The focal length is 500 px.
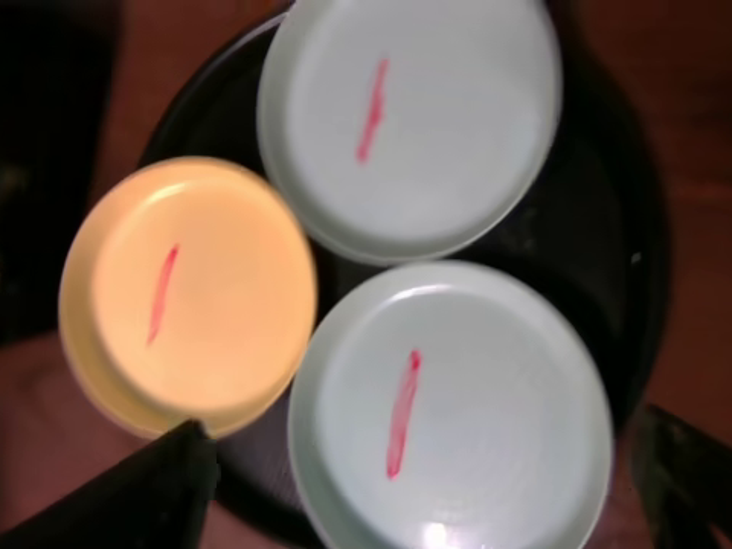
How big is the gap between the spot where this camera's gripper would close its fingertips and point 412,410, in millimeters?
215

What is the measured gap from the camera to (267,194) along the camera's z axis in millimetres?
327

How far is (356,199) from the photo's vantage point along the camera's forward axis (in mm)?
319

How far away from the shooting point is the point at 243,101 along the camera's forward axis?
1.172 ft

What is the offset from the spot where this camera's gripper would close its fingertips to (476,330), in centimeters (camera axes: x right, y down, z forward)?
(5.8, -0.2, 19.4)

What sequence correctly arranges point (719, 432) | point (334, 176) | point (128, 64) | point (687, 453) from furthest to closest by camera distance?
1. point (128, 64)
2. point (334, 176)
3. point (719, 432)
4. point (687, 453)

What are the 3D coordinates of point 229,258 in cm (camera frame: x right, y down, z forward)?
(-9.4, -1.1, 35.3)

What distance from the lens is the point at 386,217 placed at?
12.25 inches

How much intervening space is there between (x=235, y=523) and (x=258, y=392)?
0.10 metres

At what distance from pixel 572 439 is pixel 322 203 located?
0.682 feet

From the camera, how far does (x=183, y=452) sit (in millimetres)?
88

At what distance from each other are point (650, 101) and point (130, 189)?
0.34m

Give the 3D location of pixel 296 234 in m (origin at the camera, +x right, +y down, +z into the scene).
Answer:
(-0.044, -0.026, 0.325)

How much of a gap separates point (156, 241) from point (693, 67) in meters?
0.36

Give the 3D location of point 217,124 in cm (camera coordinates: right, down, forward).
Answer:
(-10.6, -10.8, 36.4)

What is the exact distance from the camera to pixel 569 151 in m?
0.28

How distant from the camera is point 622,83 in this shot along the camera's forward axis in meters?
0.27

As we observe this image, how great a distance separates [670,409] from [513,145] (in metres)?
0.17

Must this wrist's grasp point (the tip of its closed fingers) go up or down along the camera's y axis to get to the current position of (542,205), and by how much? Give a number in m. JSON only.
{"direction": "up", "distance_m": 0.075}

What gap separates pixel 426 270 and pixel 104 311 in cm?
23.9

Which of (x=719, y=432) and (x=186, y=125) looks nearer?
(x=719, y=432)

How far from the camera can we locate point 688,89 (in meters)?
0.26

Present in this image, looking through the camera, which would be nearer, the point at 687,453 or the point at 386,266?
the point at 687,453

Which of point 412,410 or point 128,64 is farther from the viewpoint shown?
point 128,64

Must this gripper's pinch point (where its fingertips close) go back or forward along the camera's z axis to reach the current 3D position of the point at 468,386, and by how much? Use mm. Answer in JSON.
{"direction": "forward", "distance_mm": 196}

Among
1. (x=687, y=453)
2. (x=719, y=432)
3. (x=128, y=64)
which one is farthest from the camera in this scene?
(x=128, y=64)

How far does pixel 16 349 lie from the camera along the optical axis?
0.45 metres
